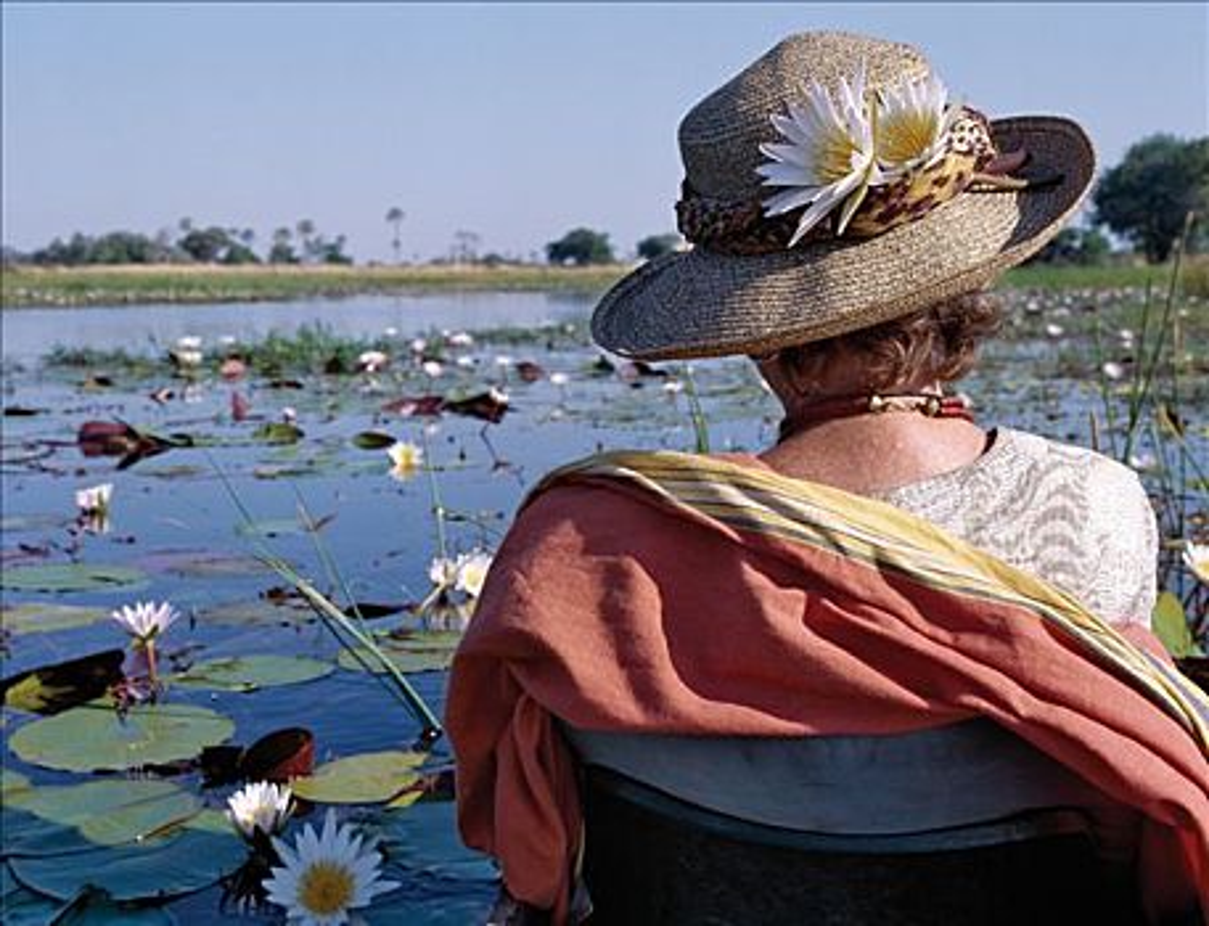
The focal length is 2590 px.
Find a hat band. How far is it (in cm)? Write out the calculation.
Pixel: (871, 210)
Opposite edges: (681, 234), (1059, 175)
Span in pixels = √((1059 - 681)² + (234 - 175)²) = 383 px
Real span ≈ 26.9 cm
Depth = focal length × real span / span in pixels = 2590 × 26.9 / 383 = 181.9 cm
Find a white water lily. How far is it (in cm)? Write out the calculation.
Pixel: (824, 157)
Opposite edges: (789, 244), (863, 64)
Span in pixels = √((863 - 789)² + (244 - 64)²) = 195 px
Real span ≈ 13.3 cm
Depth = focal length × real span / span in pixels = 2590 × 13.3 / 195 = 176.7 cm
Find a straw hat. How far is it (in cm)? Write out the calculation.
Pixel: (863, 218)
Opposite edges: (593, 318), (1070, 123)
Span in pixels = √((1070 - 593)² + (318 - 123)²) = 515 px
Real span ≈ 36.0 cm
Depth = focal length × real span / span in pixels = 2590 × 36.0 / 515 = 181.0 cm
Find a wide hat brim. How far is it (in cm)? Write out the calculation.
Pixel: (847, 271)
Opposite edges: (604, 345), (1091, 181)
Span in pixels = √((1091 - 604)² + (345 - 181)²) = 514 px
Real span ≈ 35.8 cm
Depth = focal length × real span / span in pixels = 2590 × 35.8 / 514 = 180.4 cm
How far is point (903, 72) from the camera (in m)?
1.83
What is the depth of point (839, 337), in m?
1.81
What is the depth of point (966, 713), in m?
1.68
